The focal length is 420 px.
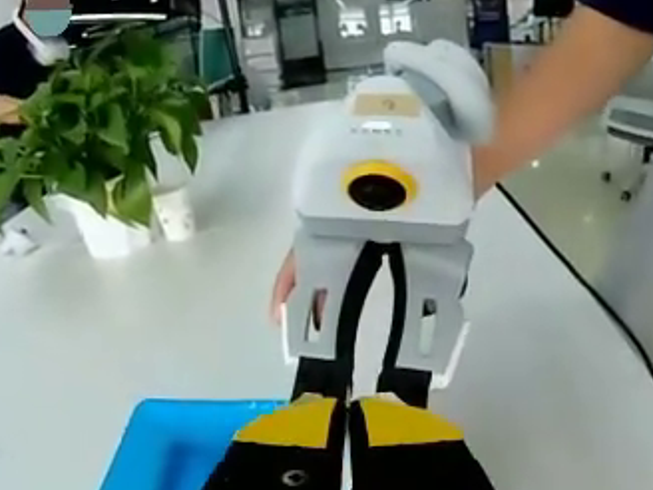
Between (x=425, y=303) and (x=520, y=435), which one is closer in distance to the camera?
(x=425, y=303)

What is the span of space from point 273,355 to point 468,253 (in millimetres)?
245

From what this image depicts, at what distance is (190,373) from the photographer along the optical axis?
0.371 m

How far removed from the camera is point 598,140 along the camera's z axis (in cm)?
304.7

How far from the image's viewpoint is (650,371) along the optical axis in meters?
0.265

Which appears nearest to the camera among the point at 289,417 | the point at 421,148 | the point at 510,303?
the point at 289,417

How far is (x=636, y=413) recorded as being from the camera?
0.235 meters

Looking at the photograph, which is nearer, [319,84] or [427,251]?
[427,251]

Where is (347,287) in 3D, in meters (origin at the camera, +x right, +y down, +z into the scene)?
(0.010, 0.020, 0.194)

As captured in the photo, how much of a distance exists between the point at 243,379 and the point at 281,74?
556.5 centimetres

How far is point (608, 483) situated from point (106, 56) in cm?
74.4

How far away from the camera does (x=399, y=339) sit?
0.584ft

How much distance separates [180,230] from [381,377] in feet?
1.763

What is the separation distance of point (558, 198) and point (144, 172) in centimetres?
239.9

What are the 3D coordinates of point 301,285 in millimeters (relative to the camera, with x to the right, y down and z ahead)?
(-12, 19, 197)

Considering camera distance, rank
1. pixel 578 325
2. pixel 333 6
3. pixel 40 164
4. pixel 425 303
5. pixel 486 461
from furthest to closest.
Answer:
1. pixel 333 6
2. pixel 40 164
3. pixel 578 325
4. pixel 486 461
5. pixel 425 303

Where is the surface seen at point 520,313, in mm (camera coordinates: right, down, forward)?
(186, 69, 372)

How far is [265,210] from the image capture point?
70.0cm

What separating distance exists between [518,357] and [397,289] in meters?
0.201

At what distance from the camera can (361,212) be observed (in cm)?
17.6

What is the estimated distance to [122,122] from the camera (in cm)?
45.0

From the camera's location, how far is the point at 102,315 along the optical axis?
0.473 m

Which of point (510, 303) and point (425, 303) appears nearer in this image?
point (425, 303)
